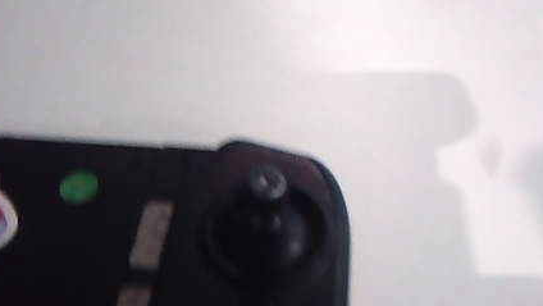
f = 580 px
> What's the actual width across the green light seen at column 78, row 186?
10 millimeters
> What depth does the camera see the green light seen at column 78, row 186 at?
159 millimeters
